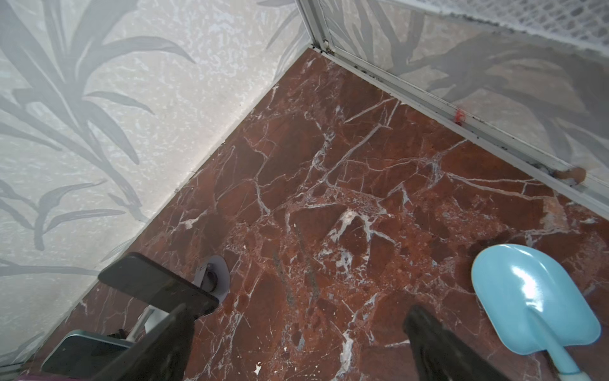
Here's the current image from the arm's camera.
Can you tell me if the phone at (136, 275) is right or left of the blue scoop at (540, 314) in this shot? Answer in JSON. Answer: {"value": "left"}
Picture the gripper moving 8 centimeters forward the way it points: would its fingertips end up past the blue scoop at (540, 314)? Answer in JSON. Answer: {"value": true}
